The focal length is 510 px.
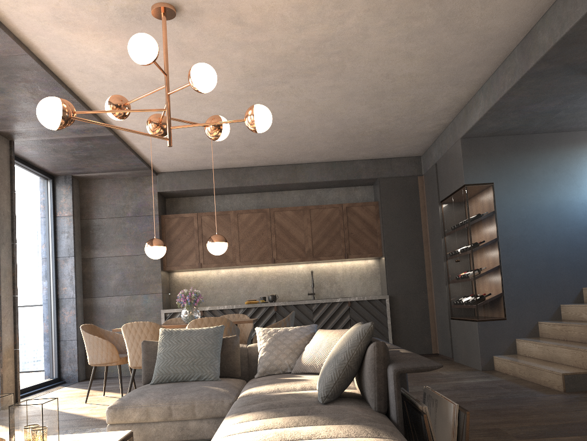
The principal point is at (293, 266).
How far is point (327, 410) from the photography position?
2.46 metres

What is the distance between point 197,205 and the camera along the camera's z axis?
823cm

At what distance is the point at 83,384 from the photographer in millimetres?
6956

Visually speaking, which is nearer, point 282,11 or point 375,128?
point 282,11

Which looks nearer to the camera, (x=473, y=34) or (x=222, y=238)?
(x=473, y=34)

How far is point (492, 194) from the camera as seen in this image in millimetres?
6017

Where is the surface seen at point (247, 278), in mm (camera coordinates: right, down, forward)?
(-742, 180, 8144)

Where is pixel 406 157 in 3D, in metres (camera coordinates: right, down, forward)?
(1.74, -1.68, 7.80)

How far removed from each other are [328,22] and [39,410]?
334cm

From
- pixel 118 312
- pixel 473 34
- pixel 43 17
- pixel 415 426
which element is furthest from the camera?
pixel 118 312

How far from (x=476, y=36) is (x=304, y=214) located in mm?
4005

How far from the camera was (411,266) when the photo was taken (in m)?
7.65

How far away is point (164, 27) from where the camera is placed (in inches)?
141

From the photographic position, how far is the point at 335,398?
266 centimetres

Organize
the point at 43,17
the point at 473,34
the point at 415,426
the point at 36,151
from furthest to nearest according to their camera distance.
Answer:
the point at 36,151 > the point at 473,34 > the point at 43,17 > the point at 415,426

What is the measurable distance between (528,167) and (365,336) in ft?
14.6

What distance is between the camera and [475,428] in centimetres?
338

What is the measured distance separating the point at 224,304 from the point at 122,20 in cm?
501

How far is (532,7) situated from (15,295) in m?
5.80

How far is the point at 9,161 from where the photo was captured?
5.84 m

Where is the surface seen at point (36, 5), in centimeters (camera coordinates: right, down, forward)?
(-176, -179, 347)

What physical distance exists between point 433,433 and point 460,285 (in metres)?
4.24
